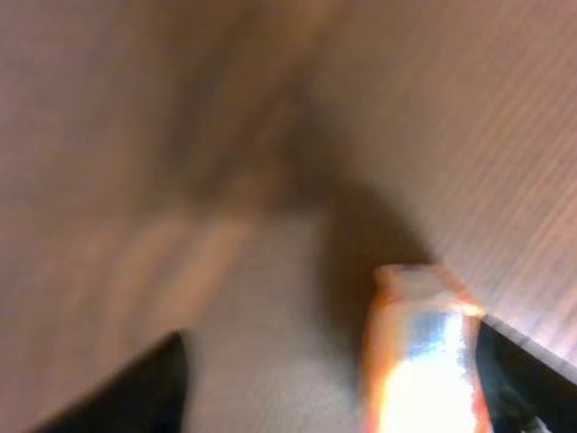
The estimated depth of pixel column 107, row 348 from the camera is 17.9 centimetres.
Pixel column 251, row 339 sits 16.6 centimetres from the camera.
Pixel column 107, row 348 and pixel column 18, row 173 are 8.5 centimetres apart.
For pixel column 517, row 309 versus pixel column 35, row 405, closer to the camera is pixel column 517, row 309.
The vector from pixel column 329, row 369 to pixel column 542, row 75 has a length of 14.2 centimetres.
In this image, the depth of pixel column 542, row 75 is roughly 13.7 centimetres.
